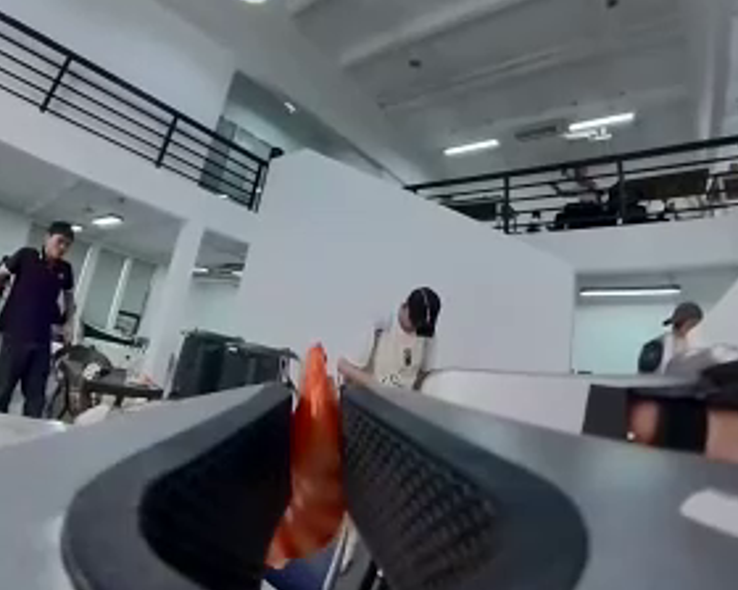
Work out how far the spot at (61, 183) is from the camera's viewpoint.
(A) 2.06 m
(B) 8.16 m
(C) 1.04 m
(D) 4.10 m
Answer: D
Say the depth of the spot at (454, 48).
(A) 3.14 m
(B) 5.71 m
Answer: B
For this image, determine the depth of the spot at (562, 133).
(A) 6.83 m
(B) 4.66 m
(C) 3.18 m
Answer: A
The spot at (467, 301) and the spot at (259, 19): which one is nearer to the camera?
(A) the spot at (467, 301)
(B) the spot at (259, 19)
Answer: A
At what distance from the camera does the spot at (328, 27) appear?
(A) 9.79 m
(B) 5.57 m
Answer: B
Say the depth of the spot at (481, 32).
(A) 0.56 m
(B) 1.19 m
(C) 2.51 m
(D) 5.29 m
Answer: D
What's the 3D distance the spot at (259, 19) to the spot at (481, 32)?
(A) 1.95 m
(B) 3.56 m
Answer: B
